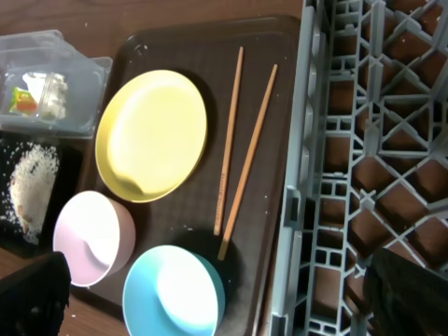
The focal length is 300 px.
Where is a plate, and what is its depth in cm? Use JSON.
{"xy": [152, 131], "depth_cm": 42.6}
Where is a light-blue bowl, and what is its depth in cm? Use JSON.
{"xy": [173, 297], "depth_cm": 36.4}
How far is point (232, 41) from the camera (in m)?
0.39
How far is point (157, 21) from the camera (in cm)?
46.9
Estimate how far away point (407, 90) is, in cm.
28.8
